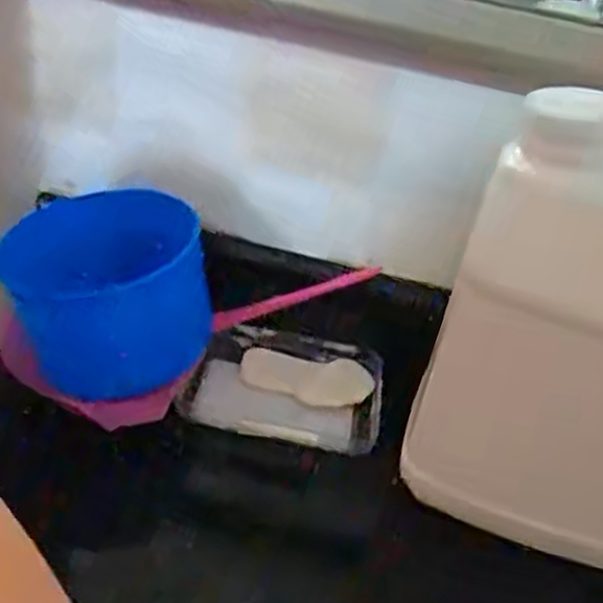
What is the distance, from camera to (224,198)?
0.480m

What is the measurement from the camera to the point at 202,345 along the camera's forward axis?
1.350 feet

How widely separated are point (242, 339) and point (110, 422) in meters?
0.111

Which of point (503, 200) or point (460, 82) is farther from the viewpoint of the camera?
point (460, 82)

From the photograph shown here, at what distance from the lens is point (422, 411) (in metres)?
0.397

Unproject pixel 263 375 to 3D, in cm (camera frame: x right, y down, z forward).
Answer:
(-2.3, 4.6, 49.8)

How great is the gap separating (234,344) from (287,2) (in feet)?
0.698

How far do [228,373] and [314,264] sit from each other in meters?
0.087

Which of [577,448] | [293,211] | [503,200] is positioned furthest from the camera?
[293,211]

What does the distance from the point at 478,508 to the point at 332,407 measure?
107mm

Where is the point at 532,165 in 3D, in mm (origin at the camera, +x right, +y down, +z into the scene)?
(96, -56, 332)

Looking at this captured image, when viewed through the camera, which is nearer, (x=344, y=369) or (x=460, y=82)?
(x=460, y=82)

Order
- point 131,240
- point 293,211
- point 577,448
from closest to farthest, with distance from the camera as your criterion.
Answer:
point 577,448
point 131,240
point 293,211

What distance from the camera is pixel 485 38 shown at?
0.362 metres

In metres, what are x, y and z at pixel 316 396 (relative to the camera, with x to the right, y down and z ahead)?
(0.009, 0.057, 0.485)

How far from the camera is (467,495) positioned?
409 millimetres

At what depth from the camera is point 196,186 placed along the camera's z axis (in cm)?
48.4

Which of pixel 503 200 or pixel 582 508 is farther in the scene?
pixel 582 508

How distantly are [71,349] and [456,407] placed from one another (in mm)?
196

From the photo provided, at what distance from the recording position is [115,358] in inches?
16.24

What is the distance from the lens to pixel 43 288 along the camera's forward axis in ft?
1.336

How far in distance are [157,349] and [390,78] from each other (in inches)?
7.18

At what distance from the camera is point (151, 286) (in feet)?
1.320
